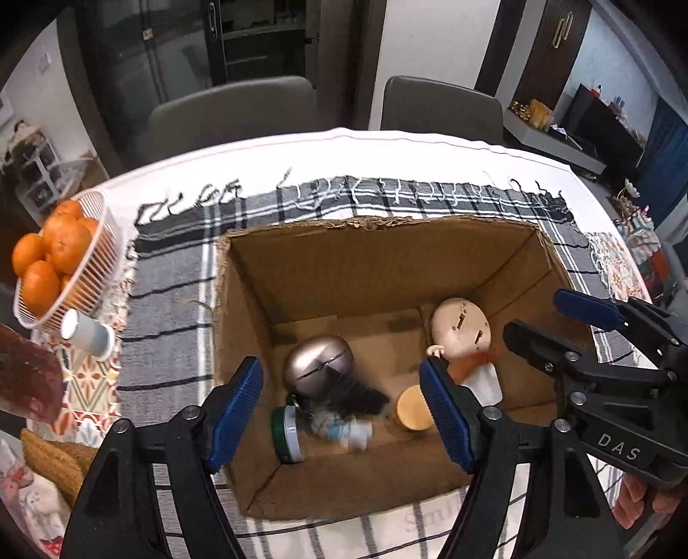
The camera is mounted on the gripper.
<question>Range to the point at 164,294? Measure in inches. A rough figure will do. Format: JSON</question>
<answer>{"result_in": 11}</answer>
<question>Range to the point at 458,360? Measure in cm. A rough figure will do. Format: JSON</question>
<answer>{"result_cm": 22}</answer>
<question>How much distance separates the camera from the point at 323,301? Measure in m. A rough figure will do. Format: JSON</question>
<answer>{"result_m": 0.23}</answer>
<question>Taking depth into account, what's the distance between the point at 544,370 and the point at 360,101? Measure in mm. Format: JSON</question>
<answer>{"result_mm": 1423}</answer>
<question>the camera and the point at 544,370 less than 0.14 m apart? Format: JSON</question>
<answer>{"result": true}</answer>
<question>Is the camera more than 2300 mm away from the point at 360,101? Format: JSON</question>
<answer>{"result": false}</answer>
